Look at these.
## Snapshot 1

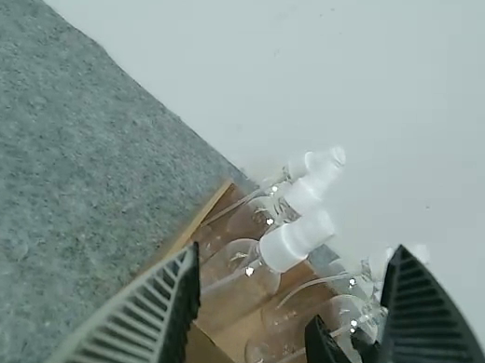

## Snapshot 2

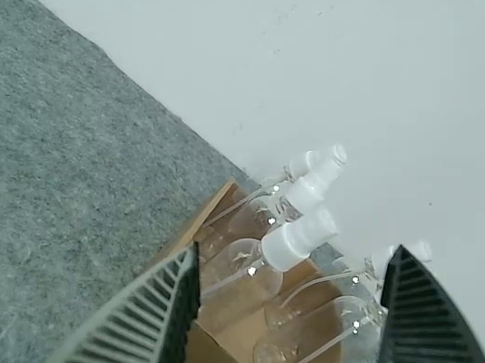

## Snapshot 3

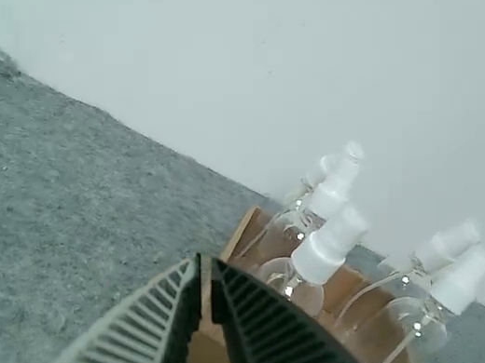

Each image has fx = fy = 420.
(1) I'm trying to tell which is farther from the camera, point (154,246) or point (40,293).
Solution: Point (154,246)
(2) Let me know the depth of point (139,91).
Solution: 21 inches
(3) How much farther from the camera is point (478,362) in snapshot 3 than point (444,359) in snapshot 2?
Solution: 16 inches
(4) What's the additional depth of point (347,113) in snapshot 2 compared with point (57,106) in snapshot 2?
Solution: 5 inches
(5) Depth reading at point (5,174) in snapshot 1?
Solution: 13 inches
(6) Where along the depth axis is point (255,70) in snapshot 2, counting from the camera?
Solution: 21 inches
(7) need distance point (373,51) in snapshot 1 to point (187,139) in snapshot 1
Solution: 10 inches
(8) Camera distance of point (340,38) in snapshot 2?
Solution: 20 inches
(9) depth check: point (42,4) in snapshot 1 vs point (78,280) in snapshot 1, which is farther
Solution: Point (42,4) in snapshot 1
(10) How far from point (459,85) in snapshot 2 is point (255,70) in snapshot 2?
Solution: 10 inches
